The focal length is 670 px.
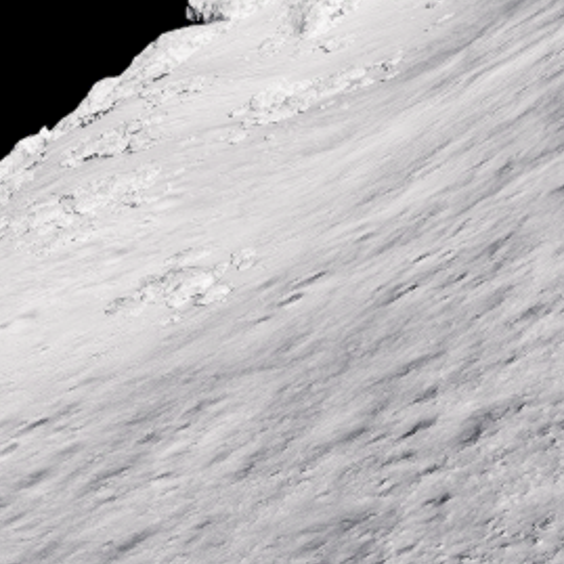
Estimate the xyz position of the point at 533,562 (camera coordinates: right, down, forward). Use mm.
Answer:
(2753, 3128, 7377)

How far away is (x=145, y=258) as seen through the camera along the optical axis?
26.5 m

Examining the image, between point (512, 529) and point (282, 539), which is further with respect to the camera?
point (282, 539)

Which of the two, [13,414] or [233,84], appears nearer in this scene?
[13,414]

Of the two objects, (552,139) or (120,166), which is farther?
(120,166)

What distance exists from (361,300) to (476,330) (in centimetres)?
421

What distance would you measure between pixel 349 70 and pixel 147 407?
30712mm

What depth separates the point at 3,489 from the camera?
606 inches

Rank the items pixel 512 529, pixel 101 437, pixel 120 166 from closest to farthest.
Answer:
pixel 512 529
pixel 101 437
pixel 120 166

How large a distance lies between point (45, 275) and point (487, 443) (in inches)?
899

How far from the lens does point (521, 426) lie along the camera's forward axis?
980 centimetres

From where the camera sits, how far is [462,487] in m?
9.07

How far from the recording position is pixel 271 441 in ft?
41.6

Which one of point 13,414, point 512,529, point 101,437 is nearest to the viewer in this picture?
point 512,529

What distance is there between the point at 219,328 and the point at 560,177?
9.28 metres

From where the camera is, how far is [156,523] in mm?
11549

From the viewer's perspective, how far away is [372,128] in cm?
3073

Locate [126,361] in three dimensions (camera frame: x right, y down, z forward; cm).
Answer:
(-469, 241, 1953)

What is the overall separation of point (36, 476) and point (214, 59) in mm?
50973

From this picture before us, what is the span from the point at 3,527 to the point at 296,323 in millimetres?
8596

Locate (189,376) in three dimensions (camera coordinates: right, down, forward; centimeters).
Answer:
(-245, 249, 1714)

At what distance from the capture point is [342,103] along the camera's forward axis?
36.2m

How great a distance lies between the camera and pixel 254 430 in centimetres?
1332
